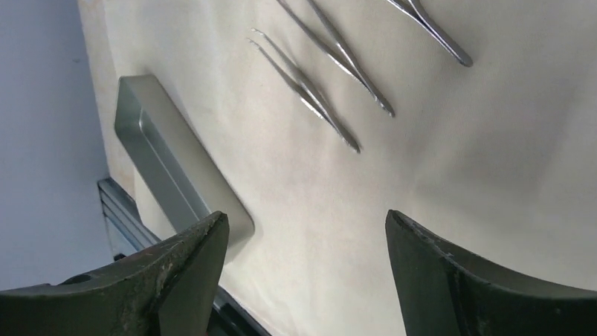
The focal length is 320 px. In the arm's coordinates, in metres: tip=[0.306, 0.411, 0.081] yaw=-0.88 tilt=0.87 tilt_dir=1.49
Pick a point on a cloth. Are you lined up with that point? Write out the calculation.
Cloth: pixel (497, 158)
Where the gripper would land if it went straight down: (369, 184)
Offset right in the picture ≈ 0.064 m
Offset up in the picture ≈ 0.027 m
Picture right, in the arm's axes = (cos(yaw), sin(yaw)) = (cos(-0.88), sin(-0.88)) = (0.637, -0.771)
Picture up, in the arm's axes = (-sin(yaw), cos(yaw)) = (0.771, 0.637)
Move = offset right × picture right + offset up × picture up = 0.064 × (0.637, -0.771) + 0.027 × (0.771, 0.637) = (0.062, -0.032) m
Goal = tip + move = (0.306, 0.411) + (0.062, -0.032) = (0.368, 0.379) m
Distance to move = √(0.062² + (-0.032)²) = 0.070 m
Lined up (within 0.02 m)? 0.070 ≥ 0.02, so no
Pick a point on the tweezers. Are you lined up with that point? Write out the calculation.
Tweezers: pixel (349, 65)
Where the gripper would land if it went straight down: (369, 184)
Offset right in the picture ≈ -0.015 m
Offset up in the picture ≈ 0.067 m
Picture right, in the arm's axes = (cos(yaw), sin(yaw)) = (cos(-0.88), sin(-0.88)) = (0.637, -0.771)
Picture up, in the arm's axes = (-sin(yaw), cos(yaw)) = (0.771, 0.637)
Move = offset right × picture right + offset up × picture up = -0.015 × (0.637, -0.771) + 0.067 × (0.771, 0.637) = (0.042, 0.054) m
Goal = tip + move = (0.306, 0.411) + (0.042, 0.054) = (0.348, 0.465) m
Distance to move = √(0.042² + 0.054²) = 0.068 m
Lined up (within 0.02 m)? 0.068 ≥ 0.02, so no
